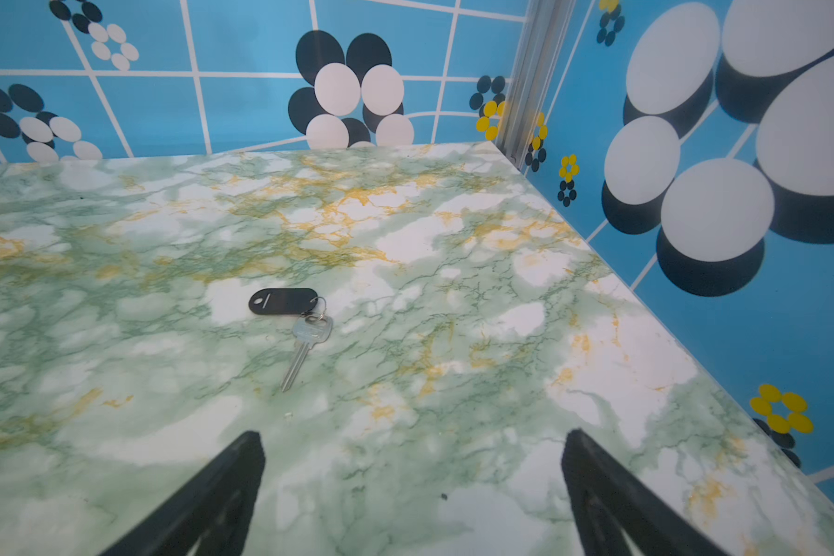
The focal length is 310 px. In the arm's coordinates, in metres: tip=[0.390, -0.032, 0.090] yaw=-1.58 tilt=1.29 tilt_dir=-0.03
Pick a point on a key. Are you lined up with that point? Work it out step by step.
Key: at (310, 328)
Spot straight below the gripper: (396, 512)
Gap right in the image ≈ -0.060 m
Gap up in the image ≈ 0.095 m
Image right, in the arm's axes = (cos(yaw), sin(yaw)) = (cos(-1.58), sin(-1.58)) = (-0.009, -1.000)
Image up, in the arm's axes = (-sin(yaw), cos(yaw)) = (1.000, -0.009)
Move = gap right × image right + gap up × image up = -0.060 × (-0.009, -1.000) + 0.095 × (1.000, -0.009) = (0.096, 0.059) m
Target = tip + move = (0.390, -0.032) + (0.096, 0.059) = (0.486, 0.027) m
Distance to move = √(0.096² + 0.059²) = 0.113 m
Lined up (within 0.02 m)? 0.113 ≥ 0.02, so no
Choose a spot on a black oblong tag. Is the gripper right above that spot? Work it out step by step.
Black oblong tag: at (270, 301)
Spot straight below the gripper: (396, 512)
Gap right in the image ≈ -0.092 m
Gap up in the image ≈ 0.114 m
Image right, in the arm's axes = (cos(yaw), sin(yaw)) = (cos(-1.58), sin(-1.58)) = (-0.009, -1.000)
Image up, in the arm's axes = (-sin(yaw), cos(yaw)) = (1.000, -0.009)
Move = gap right × image right + gap up × image up = -0.092 × (-0.009, -1.000) + 0.114 × (1.000, -0.009) = (0.115, 0.091) m
Target = tip + move = (0.390, -0.032) + (0.115, 0.091) = (0.505, 0.059) m
Distance to move = √(0.115² + 0.091²) = 0.147 m
Lined up (within 0.02 m)? 0.147 ≥ 0.02, so no
